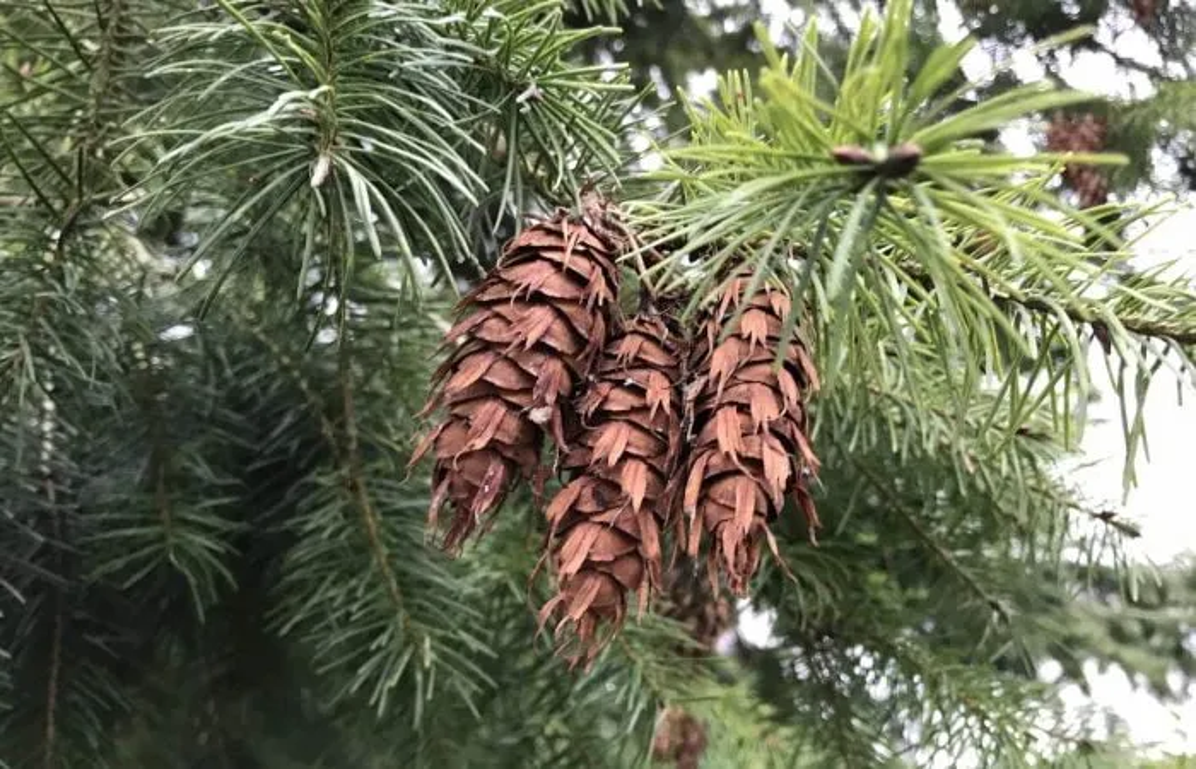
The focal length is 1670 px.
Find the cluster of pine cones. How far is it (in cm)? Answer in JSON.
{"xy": [617, 421], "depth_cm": 34.6}
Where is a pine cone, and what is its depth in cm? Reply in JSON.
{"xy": [619, 486], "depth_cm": 34.3}
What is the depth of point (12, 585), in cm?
50.1
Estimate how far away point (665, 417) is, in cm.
34.9
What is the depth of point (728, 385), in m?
0.344
